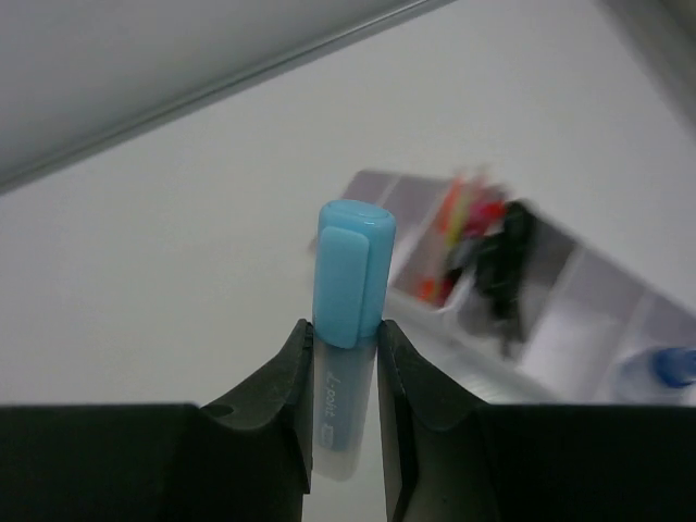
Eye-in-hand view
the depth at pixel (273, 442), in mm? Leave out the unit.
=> 65
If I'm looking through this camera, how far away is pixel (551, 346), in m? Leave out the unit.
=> 0.268
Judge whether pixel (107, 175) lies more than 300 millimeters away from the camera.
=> Yes
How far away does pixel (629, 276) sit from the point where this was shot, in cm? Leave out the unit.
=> 27.1
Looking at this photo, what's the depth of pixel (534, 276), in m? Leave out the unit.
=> 0.292
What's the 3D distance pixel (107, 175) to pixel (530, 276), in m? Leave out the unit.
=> 0.552
